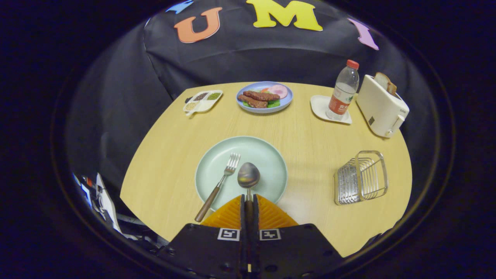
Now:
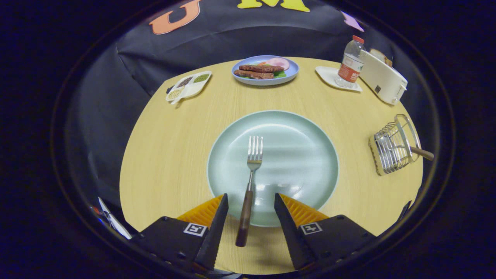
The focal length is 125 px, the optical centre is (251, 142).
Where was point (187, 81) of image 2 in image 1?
[202, 96]
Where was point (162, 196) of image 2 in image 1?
[162, 182]
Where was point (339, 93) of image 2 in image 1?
[324, 124]
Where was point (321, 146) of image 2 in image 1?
[279, 172]
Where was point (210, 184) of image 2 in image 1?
[195, 179]
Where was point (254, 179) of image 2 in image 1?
[224, 183]
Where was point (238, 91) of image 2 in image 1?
[237, 115]
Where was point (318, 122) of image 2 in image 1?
[288, 150]
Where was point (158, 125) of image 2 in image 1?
[172, 130]
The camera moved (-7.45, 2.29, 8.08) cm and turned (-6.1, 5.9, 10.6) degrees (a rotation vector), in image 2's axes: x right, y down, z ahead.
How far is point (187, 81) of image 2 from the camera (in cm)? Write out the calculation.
Match in image 1: (202, 96)
Lens distortion: too large to triangulate
Depth ≈ 36.1 cm
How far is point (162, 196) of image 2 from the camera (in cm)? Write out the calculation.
Match in image 1: (162, 182)
Lens distortion: too large to triangulate
Depth ≈ 19.0 cm
